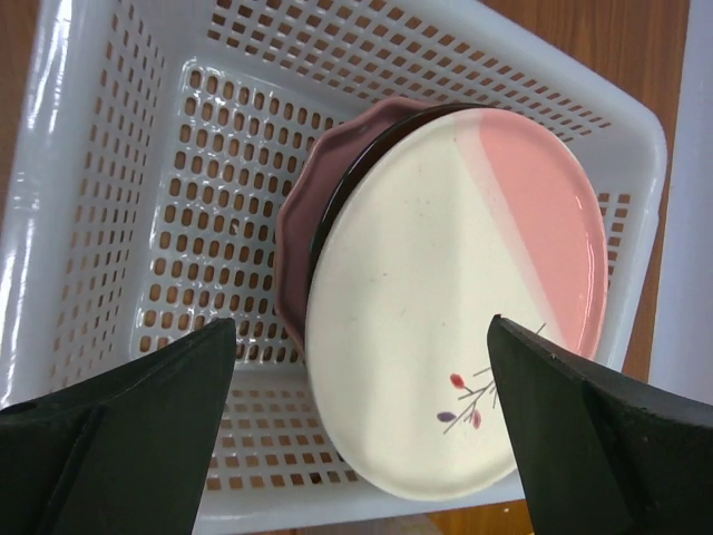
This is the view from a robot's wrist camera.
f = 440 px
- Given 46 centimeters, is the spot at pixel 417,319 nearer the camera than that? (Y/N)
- Y
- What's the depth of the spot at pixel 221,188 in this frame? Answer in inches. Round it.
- 10 inches
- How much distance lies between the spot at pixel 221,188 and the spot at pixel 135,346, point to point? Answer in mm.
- 106 millimeters
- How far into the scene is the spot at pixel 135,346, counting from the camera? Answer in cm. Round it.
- 26 centimeters
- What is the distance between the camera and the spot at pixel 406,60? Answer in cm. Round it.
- 24 centimeters
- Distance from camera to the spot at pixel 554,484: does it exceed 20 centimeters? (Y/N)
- N
